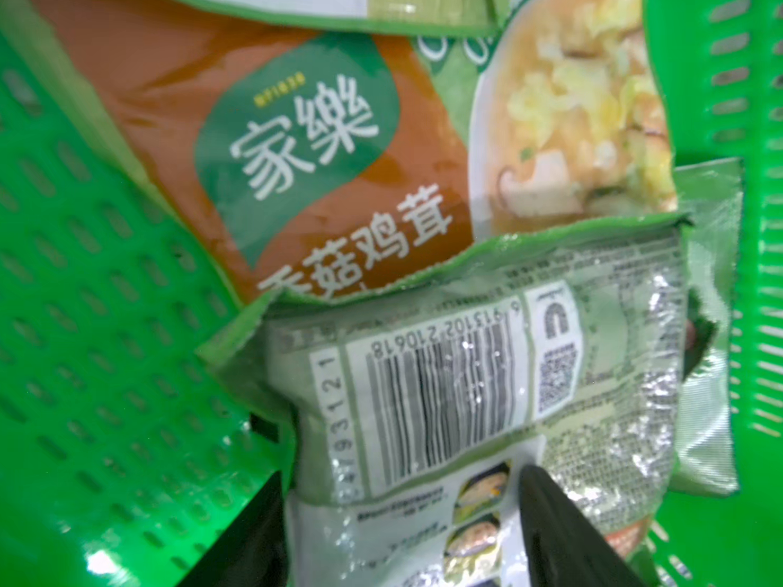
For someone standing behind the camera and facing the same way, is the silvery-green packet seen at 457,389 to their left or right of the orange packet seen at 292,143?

right

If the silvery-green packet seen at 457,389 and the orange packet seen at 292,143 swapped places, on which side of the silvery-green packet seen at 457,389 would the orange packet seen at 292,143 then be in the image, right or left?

right

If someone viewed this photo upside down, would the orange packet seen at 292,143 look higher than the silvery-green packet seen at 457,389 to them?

no

